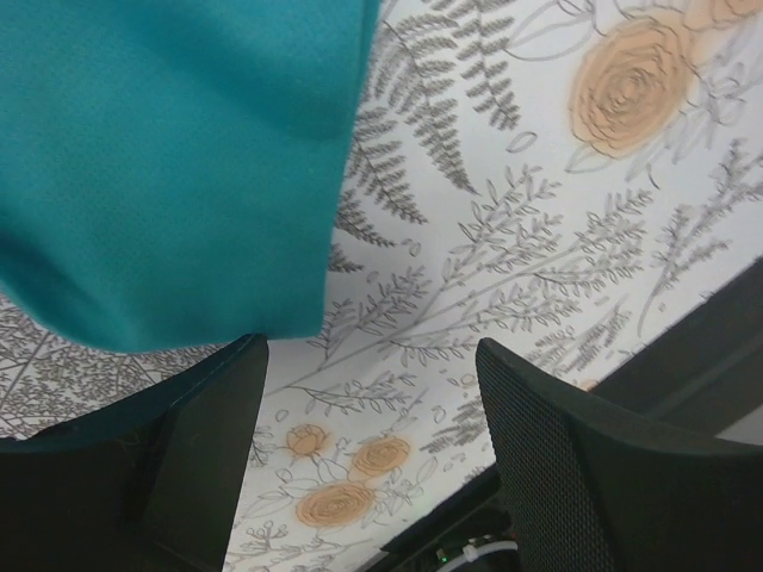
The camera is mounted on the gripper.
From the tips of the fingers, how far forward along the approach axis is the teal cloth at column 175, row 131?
0.8 in
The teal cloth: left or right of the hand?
Left
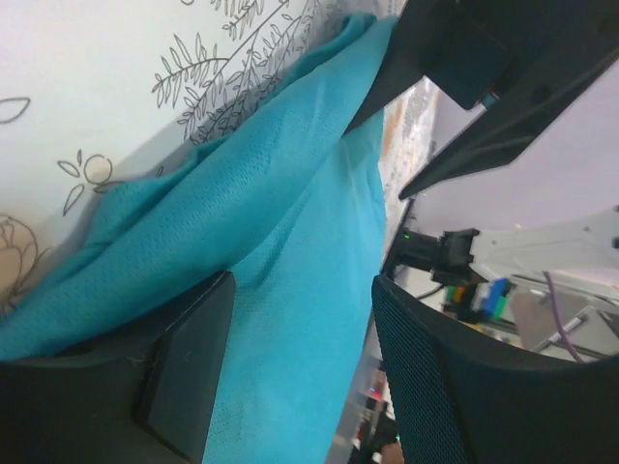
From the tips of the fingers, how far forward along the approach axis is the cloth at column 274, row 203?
0.8 in
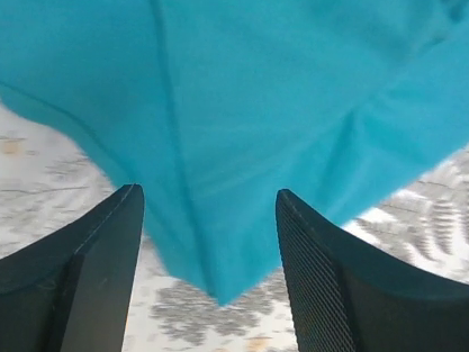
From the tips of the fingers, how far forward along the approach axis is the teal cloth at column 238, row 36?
4.6 in
